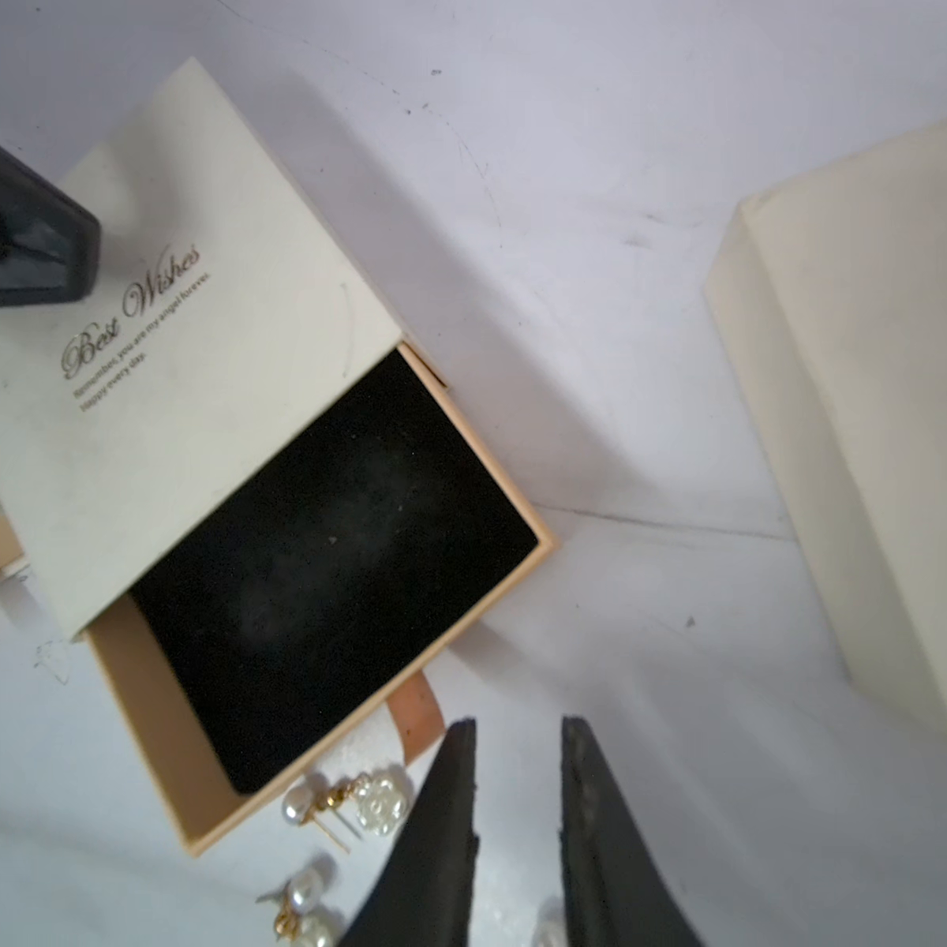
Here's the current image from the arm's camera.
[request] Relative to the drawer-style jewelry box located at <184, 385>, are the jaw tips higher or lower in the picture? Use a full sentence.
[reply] In the picture, the jaw tips appear lower than the drawer-style jewelry box located at <184, 385>.
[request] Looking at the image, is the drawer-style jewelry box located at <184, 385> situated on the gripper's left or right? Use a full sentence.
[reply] With the gripper as reference, the drawer-style jewelry box located at <184, 385> sits to the left.
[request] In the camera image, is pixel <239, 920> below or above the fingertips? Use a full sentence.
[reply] Pixel <239, 920> appears below the fingertips in the camera image.
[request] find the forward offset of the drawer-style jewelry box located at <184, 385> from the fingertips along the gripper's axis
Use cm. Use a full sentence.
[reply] Looking down the gripper's axis, the fingertips are behind the drawer-style jewelry box located at <184, 385> by 4 cm.
